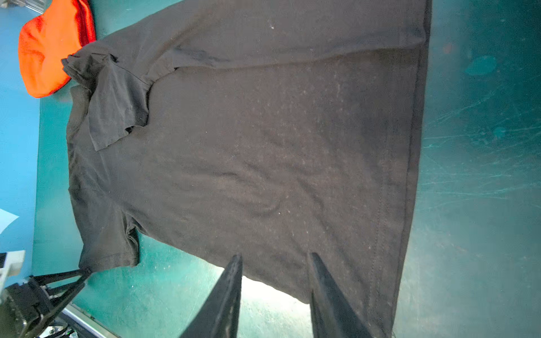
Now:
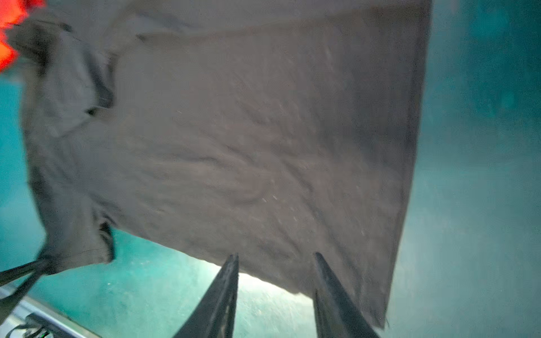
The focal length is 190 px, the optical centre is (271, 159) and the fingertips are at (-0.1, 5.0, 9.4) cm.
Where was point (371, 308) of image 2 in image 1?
[378, 321]
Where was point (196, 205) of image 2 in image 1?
[217, 215]
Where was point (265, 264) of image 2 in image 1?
[279, 273]
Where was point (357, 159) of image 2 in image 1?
[364, 179]
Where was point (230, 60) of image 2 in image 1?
[253, 90]
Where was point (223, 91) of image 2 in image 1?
[245, 116]
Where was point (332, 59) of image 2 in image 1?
[342, 91]
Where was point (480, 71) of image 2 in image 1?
[473, 107]
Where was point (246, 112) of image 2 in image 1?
[265, 134]
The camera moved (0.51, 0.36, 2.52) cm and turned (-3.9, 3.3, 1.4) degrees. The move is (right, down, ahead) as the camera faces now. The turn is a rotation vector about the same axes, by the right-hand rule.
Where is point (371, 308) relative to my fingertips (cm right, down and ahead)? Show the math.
In image 1: (378, 321)
Lens distortion: small
Corrected for the turn = (378, 321) rotated by (3.9, -3.3, -1.4) degrees = (362, 293)
Disparity in y = 293 - 308 = -15 px
Pixels from centre = 293 - 159 = 134 px
Depth = (focal length · move down - pixels from centre · move ahead) / disparity = (190 · 0.36 - 134 · 2.52) / (-15) = (68.4 - 337.68) / (-15) = -269.28 / (-15) = 18.0 cm
Right of the camera ≈ 9.5 cm
Down from the camera ≈ 13.3 cm
From the fingertips = (right, down, depth) - fingertips = (9.5, 13.3, 18.0) - (-0.1, 5.0, 9.4) = (9.6, 8.3, 8.6) cm
Between the fingers? no
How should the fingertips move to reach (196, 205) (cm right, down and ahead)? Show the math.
In image 1: (217, 215)
Lens distortion: small
Corrected for the turn = (217, 215) rotated by (3.9, -3.3, -1.4) degrees = (207, 203)
Disparity in x = 207 - 196 = 11 px
Pixels from centre = 207 - 271 = -64 px
Depth = (focal length · move right - pixels from centre · move ahead) / disparity = (190 · 0.51 - (-64) · 2.52) / 11 = (96.9 - (-161.28)) / 11 = 258.18 / 11 = 23.5 cm
Right of the camera ≈ -9.3 cm
Down from the camera ≈ 5.4 cm
From the fingertips = (right, down, depth) - fingertips = (-9.3, 5.4, 23.5) - (-0.1, 5.0, 9.4) = (-9.2, 0.4, 14.1) cm
Between the fingers? no
